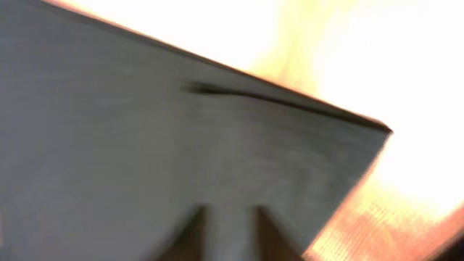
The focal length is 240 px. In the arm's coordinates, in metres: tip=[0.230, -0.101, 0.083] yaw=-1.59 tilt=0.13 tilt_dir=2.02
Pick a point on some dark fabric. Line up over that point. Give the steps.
Dark fabric: at (127, 148)
Going straight down, the gripper lands at: (245, 118)
Offset right in the image ~ -0.102 m
Offset up in the image ~ -0.037 m
Image right, in the arm's axes = (cos(yaw), sin(yaw)) = (cos(-1.59), sin(-1.59)) = (-0.019, -1.000)
Image up, in the arm's axes = (-sin(yaw), cos(yaw)) = (1.000, -0.019)
Move = offset right * image right + offset up * image up = -0.102 * (-0.019, -1.000) + (-0.037) * (1.000, -0.019) = (-0.035, 0.103) m
Goal = tip + move = (0.230, -0.101) + (-0.035, 0.103) = (0.195, 0.002) m
Distance to move = sqrt((-0.035)**2 + 0.103**2) = 0.109 m
Lined up before moving (within 0.02 m)? 0.109 >= 0.02, so no
